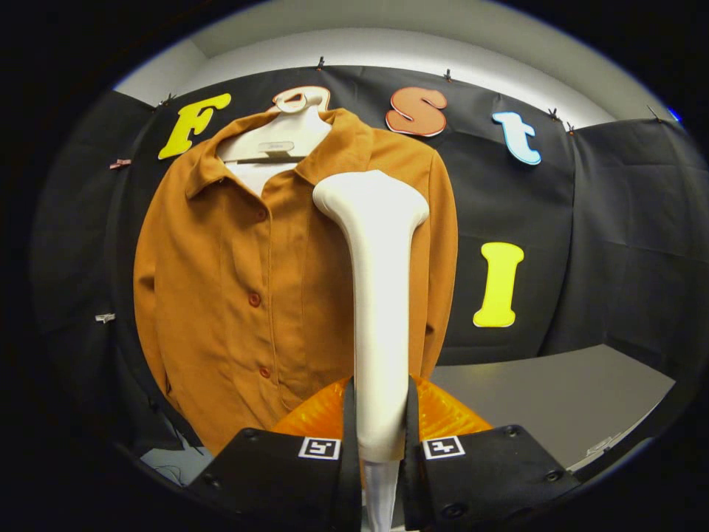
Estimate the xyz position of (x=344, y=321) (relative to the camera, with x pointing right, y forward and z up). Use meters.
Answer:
(-0.011, 0.232, -0.062)

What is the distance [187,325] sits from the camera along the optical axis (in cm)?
23.6

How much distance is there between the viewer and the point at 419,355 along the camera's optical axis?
0.22 metres

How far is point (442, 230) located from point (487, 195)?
54.8 cm

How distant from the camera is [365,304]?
123 mm

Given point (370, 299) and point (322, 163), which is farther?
point (322, 163)

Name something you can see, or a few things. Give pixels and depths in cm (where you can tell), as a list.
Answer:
- garment steamer (377, 295): 12.3 cm
- counter (569, 399)
- orange shirt (237, 295): 23.6 cm

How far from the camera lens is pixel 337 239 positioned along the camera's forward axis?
0.766 feet

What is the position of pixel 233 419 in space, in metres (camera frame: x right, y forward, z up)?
(-0.175, 0.230, -0.231)

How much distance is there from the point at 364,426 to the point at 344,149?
271 mm

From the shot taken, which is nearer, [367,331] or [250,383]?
[367,331]

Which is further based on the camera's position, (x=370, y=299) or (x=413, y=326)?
(x=413, y=326)

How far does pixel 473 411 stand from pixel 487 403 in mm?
30

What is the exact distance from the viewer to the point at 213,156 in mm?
226

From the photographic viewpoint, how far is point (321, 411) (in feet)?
0.30

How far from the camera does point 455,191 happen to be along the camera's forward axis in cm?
64.0

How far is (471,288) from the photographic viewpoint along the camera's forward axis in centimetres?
67.0

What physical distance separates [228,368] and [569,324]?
1.06 meters
